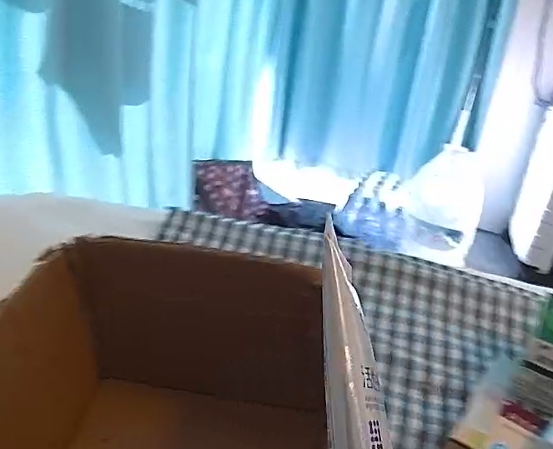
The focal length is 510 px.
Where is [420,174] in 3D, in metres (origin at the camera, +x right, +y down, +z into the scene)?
(0.482, -0.182, 1.712)

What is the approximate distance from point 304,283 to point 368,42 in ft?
6.382

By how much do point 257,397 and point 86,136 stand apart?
0.813 m

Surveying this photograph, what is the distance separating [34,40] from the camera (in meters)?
0.831

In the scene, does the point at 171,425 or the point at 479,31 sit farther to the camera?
the point at 479,31

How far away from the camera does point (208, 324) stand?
38.4cm

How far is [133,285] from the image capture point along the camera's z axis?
0.381 m

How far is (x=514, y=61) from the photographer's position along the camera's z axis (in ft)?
6.094

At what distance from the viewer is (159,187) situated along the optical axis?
1457mm

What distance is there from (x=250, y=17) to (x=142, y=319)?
68.42 inches

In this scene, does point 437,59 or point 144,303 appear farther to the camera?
point 437,59

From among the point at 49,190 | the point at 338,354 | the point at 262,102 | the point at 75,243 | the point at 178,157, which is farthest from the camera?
the point at 262,102

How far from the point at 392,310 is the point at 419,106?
1.763 meters

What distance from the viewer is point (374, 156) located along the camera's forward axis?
228.4cm

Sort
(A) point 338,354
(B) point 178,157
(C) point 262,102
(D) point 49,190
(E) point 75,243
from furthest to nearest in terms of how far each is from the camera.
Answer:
(C) point 262,102 → (B) point 178,157 → (D) point 49,190 → (E) point 75,243 → (A) point 338,354

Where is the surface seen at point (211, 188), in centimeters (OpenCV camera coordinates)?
(-22.7, -13.0, 179.2)

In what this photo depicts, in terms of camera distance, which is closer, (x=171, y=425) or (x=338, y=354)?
(x=338, y=354)

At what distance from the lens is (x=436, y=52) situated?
1.994 metres

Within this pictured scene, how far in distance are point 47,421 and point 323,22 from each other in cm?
203.1

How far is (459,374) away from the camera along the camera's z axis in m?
0.461

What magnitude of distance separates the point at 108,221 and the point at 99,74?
0.501 meters

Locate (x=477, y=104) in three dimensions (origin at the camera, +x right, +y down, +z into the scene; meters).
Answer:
(0.799, -0.534, 1.993)

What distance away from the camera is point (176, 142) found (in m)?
1.448
